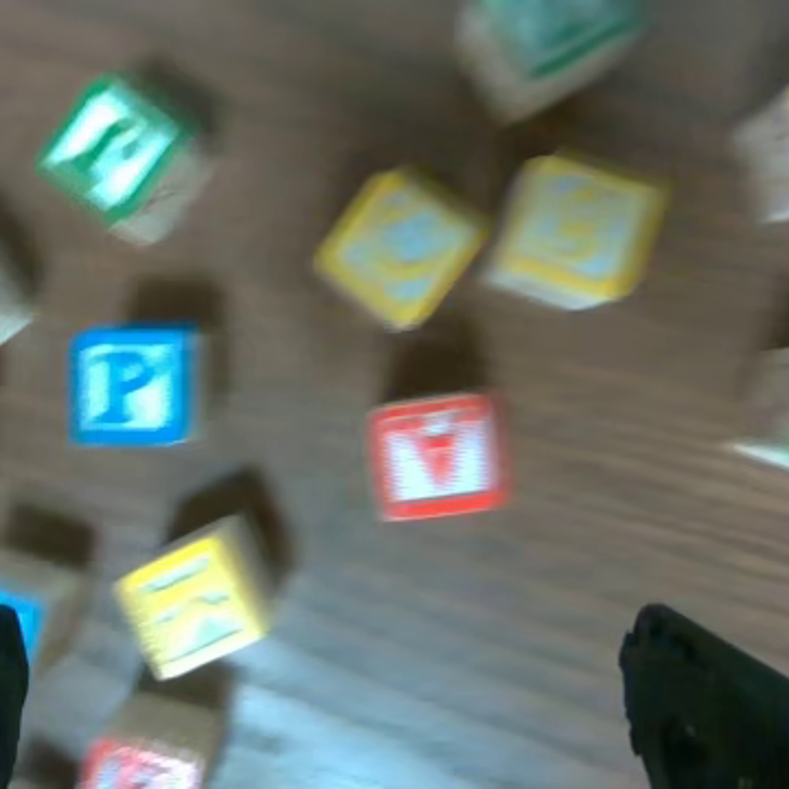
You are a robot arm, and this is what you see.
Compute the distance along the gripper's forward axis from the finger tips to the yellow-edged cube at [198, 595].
Roughly 7.5 cm
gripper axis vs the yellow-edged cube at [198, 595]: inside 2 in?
No
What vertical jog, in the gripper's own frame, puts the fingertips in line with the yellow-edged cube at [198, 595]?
Down 5.8 cm
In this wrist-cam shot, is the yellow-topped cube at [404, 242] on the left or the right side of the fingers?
Right
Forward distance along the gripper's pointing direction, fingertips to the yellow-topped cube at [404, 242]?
Roughly 10.9 cm
